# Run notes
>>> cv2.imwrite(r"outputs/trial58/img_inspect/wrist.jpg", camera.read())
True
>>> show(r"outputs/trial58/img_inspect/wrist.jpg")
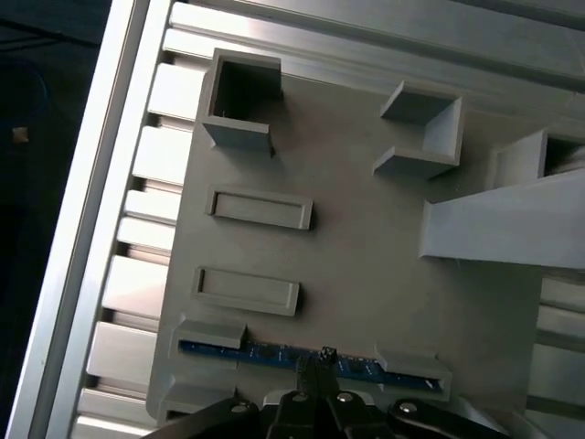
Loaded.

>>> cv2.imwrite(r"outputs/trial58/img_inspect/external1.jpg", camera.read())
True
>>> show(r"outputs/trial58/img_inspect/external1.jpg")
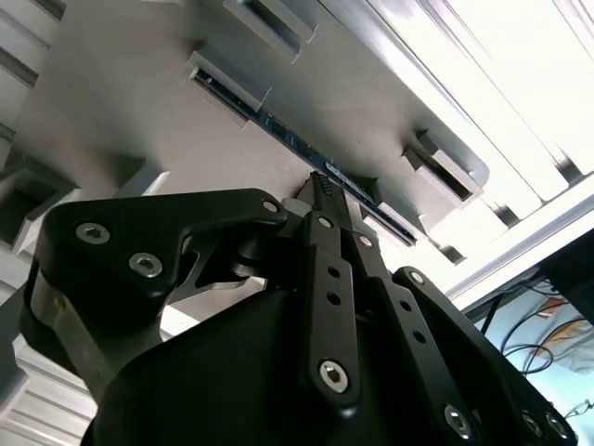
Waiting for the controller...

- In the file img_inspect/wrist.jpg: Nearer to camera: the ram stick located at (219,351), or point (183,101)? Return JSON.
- {"result": "ram stick located at (219,351)"}
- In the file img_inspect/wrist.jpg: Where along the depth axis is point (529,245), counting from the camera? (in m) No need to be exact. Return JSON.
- {"result_m": 0.12}
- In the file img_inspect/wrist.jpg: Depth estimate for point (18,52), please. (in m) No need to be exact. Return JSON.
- {"result_m": 1.04}
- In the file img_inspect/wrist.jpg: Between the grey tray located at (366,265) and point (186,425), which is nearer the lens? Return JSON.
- {"result": "point (186,425)"}
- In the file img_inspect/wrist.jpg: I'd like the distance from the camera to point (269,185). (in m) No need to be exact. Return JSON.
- {"result_m": 0.21}
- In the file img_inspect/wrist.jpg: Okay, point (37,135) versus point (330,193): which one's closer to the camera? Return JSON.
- {"result": "point (330,193)"}
